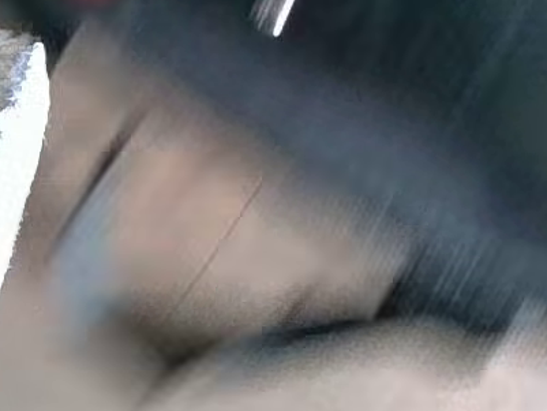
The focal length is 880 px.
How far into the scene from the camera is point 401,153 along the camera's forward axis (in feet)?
0.727

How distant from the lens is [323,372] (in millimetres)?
447

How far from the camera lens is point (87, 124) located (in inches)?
15.54

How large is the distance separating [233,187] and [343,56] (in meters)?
0.192

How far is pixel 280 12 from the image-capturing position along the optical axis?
8.30 inches

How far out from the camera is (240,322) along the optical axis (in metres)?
0.437

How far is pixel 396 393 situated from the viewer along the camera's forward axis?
0.449 metres

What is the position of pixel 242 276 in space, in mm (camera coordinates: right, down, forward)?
(-14, 33, 425)

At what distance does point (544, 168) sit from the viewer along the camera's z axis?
0.224 metres

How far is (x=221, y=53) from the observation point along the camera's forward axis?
0.217 m

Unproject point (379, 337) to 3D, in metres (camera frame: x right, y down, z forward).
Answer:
(0.052, 0.063, 0.433)

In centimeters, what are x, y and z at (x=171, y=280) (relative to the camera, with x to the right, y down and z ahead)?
(-4.8, 3.5, 43.0)

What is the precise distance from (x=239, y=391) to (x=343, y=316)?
7.0cm

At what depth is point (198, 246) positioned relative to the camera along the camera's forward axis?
0.419 meters
